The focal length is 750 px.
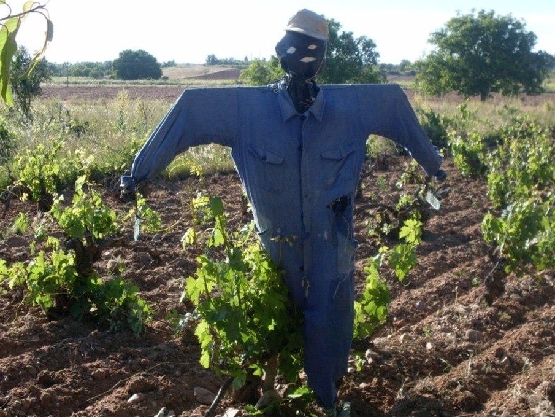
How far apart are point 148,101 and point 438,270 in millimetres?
15284

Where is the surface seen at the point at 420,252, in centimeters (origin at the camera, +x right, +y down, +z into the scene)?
(137, 42, 719)

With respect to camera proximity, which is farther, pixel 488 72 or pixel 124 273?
pixel 488 72

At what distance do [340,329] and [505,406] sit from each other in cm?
104

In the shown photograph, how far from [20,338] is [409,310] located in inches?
105

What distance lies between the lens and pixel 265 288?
337 cm

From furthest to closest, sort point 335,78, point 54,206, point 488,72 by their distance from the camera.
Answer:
1. point 488,72
2. point 335,78
3. point 54,206

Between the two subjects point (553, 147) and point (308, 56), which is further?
point (553, 147)

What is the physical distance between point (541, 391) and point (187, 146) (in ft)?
7.39

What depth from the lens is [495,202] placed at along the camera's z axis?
8971mm

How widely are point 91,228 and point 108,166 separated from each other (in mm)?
5592

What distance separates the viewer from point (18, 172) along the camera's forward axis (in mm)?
9192

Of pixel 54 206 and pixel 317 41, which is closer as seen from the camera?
pixel 317 41

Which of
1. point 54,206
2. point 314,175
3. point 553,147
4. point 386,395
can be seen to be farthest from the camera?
point 553,147

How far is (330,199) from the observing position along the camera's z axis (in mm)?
3352

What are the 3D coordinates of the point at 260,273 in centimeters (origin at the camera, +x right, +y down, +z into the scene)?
(-8, 29, 339)

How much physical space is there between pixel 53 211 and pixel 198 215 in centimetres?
144

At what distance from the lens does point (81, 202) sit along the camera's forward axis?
482 centimetres

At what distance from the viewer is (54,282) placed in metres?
4.73

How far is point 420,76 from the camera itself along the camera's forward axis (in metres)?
37.4

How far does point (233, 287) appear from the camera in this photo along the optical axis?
10.7 ft

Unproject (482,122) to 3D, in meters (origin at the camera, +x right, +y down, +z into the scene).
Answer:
(5.05, -2.11, 18.42)

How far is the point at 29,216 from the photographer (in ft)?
26.0
